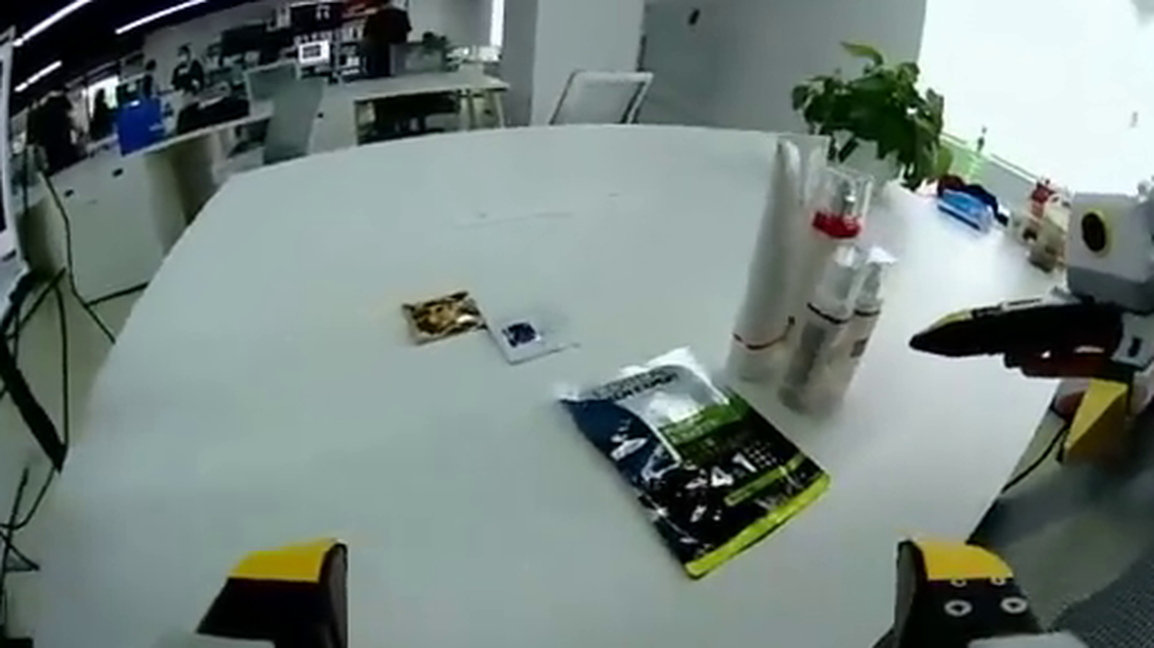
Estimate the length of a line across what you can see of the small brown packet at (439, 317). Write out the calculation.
True size ≈ 6.2 cm
Edges: (408, 325), (477, 309)
Size in the image = √((477 - 408)² + (325 - 309)²) = 71 px
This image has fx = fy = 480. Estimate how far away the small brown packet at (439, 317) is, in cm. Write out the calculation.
Depth = focal length × true size / size in the image = 480 × 6.2 / 71 = 41.9 cm
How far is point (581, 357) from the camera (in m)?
0.368
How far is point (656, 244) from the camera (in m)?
0.555
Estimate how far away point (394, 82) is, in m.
2.445
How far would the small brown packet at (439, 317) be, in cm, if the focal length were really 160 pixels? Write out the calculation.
Depth = focal length × true size / size in the image = 160 × 6.2 / 71 = 14.0 cm
